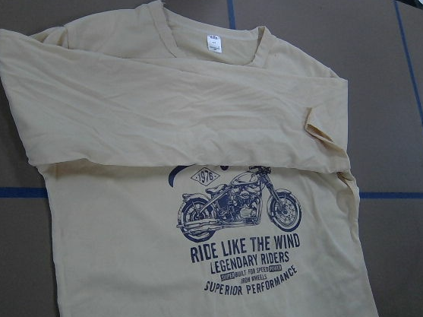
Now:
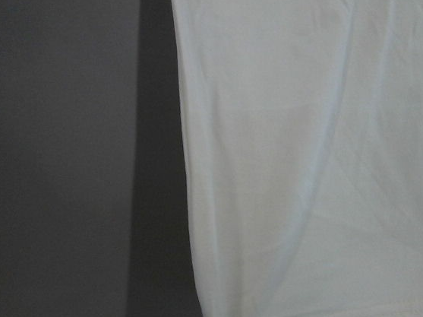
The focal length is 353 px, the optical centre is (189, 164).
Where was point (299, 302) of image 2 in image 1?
out of view
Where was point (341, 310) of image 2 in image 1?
out of view
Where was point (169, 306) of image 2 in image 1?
out of view
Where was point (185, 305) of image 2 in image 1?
out of view
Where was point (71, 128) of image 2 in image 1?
out of view
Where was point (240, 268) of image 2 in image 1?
out of view
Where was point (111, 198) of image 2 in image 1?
out of view
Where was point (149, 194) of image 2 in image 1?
out of view
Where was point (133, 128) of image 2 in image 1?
out of view
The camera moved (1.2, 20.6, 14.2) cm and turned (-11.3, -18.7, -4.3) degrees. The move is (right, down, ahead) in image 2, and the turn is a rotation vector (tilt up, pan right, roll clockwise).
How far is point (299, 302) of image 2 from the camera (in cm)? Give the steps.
In image 1: out of view, so can't triangulate
Depth ≈ 21.3 cm
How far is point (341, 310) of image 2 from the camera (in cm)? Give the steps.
In image 1: out of view, so can't triangulate
Depth ≈ 21.9 cm
